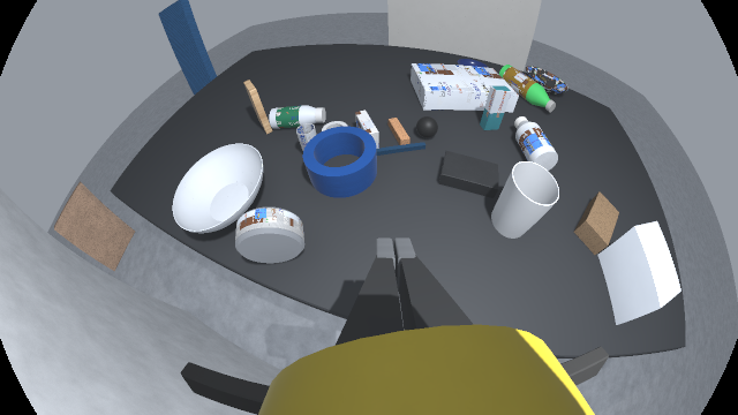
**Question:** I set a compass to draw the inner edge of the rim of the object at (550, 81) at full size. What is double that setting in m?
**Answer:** Approx. 0.146m.

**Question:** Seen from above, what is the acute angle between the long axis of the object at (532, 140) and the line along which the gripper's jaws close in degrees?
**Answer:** Approx. 89°.

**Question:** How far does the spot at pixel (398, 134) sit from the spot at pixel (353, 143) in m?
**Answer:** Approx. 0.083m.

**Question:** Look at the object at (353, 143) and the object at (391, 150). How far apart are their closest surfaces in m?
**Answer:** Approx. 0.006m.

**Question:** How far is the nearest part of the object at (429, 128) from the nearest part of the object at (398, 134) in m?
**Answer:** Approx. 0.020m.

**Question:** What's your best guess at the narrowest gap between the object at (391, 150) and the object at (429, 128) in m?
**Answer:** Approx. 0.012m.

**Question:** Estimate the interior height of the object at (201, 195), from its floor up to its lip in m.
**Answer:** Approx. 0.051m.

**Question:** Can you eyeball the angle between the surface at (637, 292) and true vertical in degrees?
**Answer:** Approx. 0°.

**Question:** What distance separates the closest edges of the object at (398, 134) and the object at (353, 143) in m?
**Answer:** Approx. 0.054m.

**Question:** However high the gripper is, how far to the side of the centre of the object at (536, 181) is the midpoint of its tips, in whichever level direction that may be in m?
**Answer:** Approx. 0.212m.

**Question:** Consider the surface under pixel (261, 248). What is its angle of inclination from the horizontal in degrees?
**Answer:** Approx. 90°.

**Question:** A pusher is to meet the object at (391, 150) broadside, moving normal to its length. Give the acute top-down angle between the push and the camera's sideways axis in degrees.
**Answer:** Approx. 85°.

